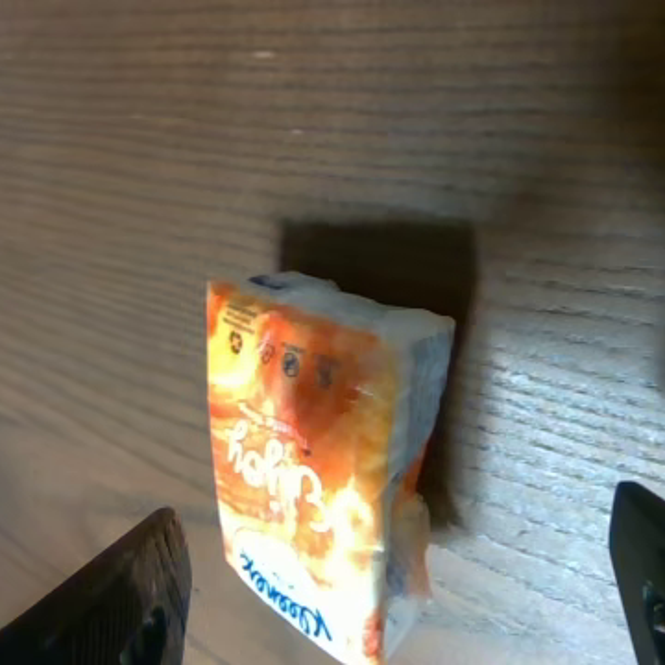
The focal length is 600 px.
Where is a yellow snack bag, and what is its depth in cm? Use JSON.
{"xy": [327, 361], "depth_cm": 10.3}
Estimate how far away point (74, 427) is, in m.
0.212
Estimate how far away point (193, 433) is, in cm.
18.0
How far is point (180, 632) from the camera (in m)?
0.092
